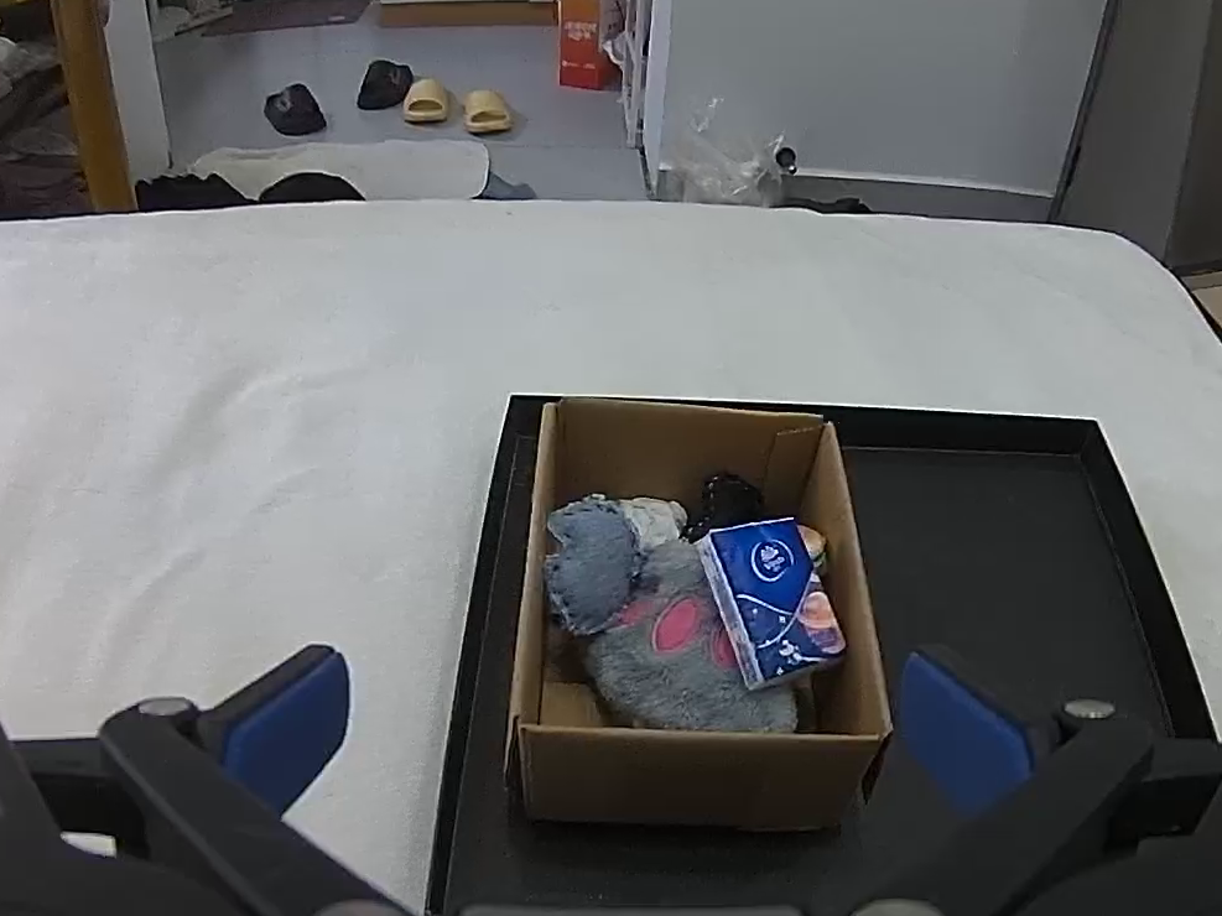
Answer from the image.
The range from the camera to the blue tissue pack at column 780, row 625 is 0.388 m.
The brown cardboard box at column 588, row 770 has a depth from the camera of 0.352 m.
The distance from the camera to the black tray at column 1001, row 536 is 0.549 m.
Judging from the image, the blue tissue pack at column 780, row 625 is about 0.070 m long.
